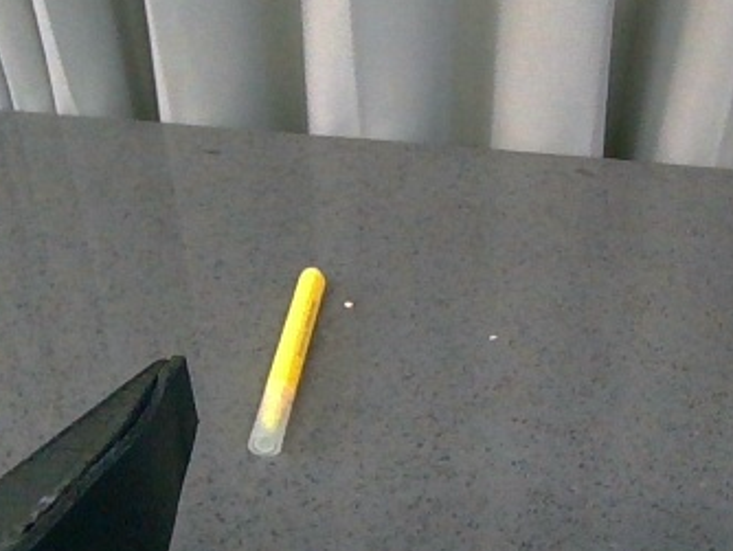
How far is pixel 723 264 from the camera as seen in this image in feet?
1.790

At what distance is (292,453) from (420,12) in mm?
346

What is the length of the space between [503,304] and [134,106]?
1.296ft

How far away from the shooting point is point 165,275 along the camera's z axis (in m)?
0.547

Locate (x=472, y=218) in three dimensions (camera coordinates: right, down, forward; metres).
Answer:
(0.073, -0.039, 0.593)

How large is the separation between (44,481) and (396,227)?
510 mm

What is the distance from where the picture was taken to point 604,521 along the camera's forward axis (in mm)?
387

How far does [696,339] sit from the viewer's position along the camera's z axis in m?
0.487

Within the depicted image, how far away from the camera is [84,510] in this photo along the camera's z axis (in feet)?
0.263

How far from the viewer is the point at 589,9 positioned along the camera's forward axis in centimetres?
58.5

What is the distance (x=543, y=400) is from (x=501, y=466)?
51 mm

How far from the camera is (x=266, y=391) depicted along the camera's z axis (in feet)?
1.475

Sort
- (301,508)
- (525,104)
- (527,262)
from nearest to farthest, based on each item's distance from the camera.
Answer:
(301,508) < (527,262) < (525,104)

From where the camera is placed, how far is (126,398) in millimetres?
92

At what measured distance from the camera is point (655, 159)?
2.178 ft

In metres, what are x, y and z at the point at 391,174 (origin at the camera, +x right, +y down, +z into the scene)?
(0.019, -0.075, 0.646)

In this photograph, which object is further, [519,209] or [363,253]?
[519,209]

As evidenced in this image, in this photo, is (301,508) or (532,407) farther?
(532,407)

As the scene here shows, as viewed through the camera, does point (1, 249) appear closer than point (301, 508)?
No

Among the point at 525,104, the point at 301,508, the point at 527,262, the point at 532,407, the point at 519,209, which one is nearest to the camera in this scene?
the point at 301,508

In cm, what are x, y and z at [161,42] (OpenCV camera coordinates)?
(-15.1, -17.3, 65.8)

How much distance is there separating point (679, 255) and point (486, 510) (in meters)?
0.249

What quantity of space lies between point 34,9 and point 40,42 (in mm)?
28
